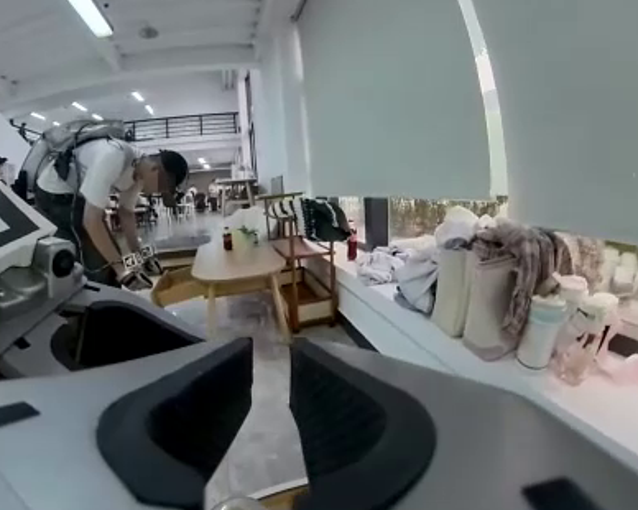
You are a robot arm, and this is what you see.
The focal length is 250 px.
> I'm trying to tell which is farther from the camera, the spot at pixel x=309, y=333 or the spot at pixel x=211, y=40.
The spot at pixel x=211, y=40.
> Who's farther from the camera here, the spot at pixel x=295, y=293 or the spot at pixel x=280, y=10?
The spot at pixel x=280, y=10.
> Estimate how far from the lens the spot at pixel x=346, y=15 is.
3.8 feet.
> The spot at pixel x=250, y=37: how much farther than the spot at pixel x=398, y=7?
5.6 feet.
